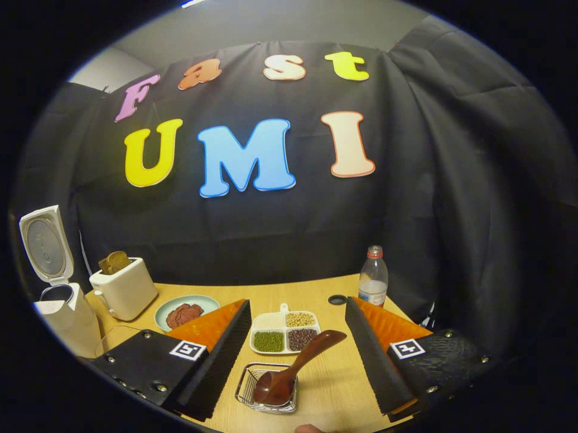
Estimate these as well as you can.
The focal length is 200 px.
lens-to-spot at pixel x=351, y=83 distance (centimetres) ... 61.3
the spot at pixel x=145, y=141 distance to camera (centimetres) ... 60.5
nearer the camera, the spot at pixel x=306, y=309 or the spot at pixel x=305, y=186 ... spot at pixel x=306, y=309
depth to the spot at pixel x=256, y=115 (centimetres) ... 62.6
the spot at pixel x=403, y=260 range from camera (centimetres) ... 62.2
